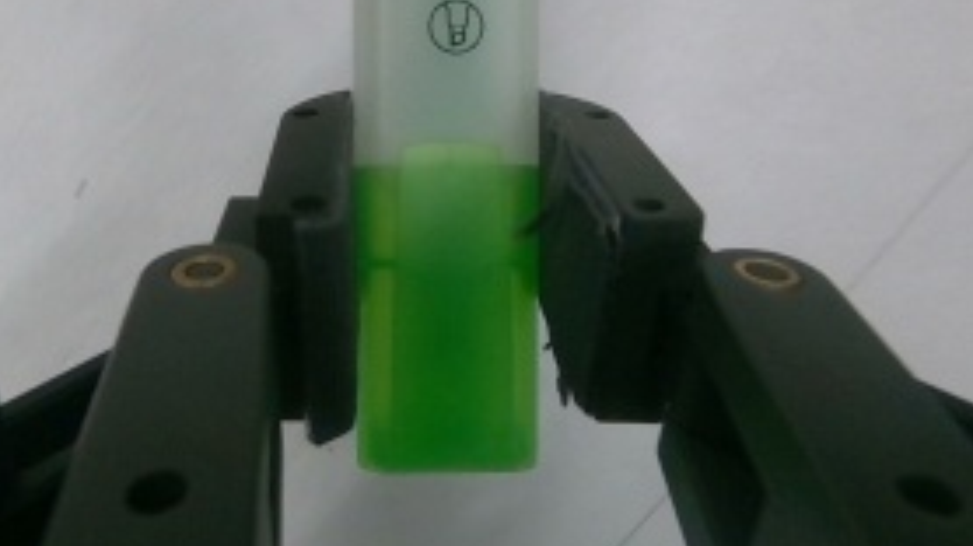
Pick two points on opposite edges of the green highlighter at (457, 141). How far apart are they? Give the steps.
True span: about 2.2 cm
Endpoints: (355, 141), (537, 141)
Apparent span = 537 - 355 = 182 px
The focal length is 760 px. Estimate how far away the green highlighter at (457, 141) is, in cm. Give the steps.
Distance from the camera = focal length * true span / apparent span = 760 * 2.2 / 182 = 9.2 cm
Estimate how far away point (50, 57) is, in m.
0.162
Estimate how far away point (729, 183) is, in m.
0.153
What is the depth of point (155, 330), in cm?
6.9
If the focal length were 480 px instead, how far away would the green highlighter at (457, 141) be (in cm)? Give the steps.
Distance from the camera = focal length * true span / apparent span = 480 * 2.2 / 182 = 5.8 cm
